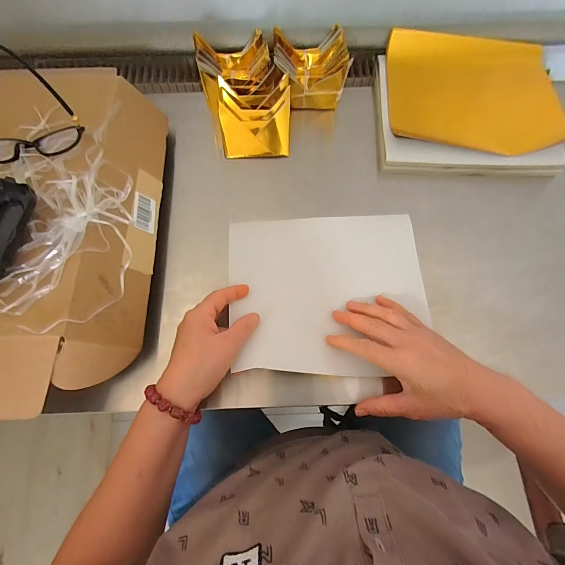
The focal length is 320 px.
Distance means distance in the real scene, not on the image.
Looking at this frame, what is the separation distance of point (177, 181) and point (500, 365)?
49.8 centimetres

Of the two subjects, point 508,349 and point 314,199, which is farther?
point 314,199

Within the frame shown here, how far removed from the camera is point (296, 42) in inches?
20.58

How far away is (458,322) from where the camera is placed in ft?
1.301

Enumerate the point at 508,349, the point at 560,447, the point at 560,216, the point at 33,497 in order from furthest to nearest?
the point at 33,497, the point at 560,216, the point at 508,349, the point at 560,447

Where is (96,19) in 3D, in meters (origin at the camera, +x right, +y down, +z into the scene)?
(-0.294, -0.415, 0.519)

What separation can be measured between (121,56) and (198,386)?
588 mm

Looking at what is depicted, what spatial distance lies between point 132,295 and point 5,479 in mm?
546

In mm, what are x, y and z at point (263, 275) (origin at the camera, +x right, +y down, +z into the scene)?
(-24, -9, 406)

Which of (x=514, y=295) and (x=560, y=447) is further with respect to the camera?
(x=514, y=295)

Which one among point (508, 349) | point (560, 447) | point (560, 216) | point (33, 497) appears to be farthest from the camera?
point (33, 497)

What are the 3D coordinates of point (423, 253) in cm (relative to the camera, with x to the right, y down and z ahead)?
(18.7, -3.9, 43.6)

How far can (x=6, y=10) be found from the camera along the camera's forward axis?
20.13 inches

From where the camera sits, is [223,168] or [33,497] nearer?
[223,168]

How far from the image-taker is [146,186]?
1.400 feet

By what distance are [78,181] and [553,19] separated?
77.7cm

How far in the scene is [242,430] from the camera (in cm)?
49.2

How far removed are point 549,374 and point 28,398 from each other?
562 millimetres

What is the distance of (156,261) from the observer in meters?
0.416

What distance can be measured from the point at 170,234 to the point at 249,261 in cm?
13.7

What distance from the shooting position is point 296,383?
0.428 m

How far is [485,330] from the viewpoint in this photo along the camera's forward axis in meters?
0.391

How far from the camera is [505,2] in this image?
0.541 meters
